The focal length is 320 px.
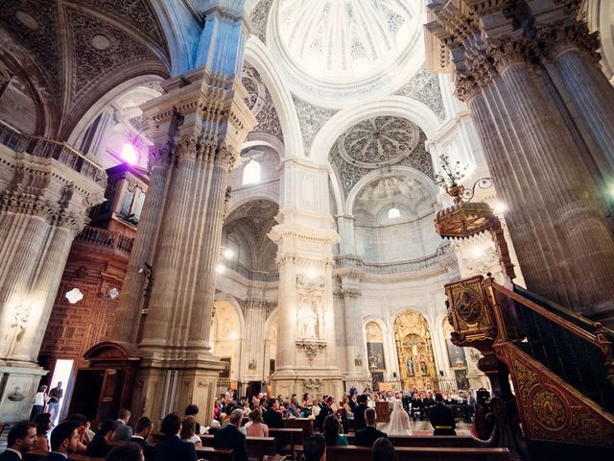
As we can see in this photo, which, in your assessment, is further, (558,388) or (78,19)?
(78,19)

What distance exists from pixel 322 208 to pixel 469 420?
9780 millimetres

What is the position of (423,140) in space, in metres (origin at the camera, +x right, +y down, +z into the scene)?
(7.03, -5.41, 19.55)

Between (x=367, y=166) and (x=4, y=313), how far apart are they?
18449 millimetres

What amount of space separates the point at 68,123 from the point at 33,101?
4.72ft

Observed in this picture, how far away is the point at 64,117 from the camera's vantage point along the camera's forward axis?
37.1ft

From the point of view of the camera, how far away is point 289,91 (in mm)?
15828

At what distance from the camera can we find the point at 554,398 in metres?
3.08

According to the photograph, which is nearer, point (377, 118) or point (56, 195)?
point (56, 195)

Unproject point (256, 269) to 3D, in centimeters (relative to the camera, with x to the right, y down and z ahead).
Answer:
(-339, 261, 2180)

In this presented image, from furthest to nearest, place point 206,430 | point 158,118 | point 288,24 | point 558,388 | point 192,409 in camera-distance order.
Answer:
point 288,24 → point 158,118 → point 206,430 → point 192,409 → point 558,388

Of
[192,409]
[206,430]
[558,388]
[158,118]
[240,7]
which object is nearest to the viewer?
[558,388]

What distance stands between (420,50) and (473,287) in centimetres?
1526

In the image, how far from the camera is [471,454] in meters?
2.85

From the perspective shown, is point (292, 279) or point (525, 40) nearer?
point (525, 40)

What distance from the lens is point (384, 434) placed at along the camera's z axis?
354 cm

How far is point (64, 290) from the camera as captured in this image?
11.2 m

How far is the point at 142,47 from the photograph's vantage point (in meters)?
10.1

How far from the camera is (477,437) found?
4.57 metres

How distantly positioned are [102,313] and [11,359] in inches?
128

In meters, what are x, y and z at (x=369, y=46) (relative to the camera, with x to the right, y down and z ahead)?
(3.71, -10.84, 19.12)

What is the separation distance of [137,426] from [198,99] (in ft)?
21.7

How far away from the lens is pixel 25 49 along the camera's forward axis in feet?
34.9
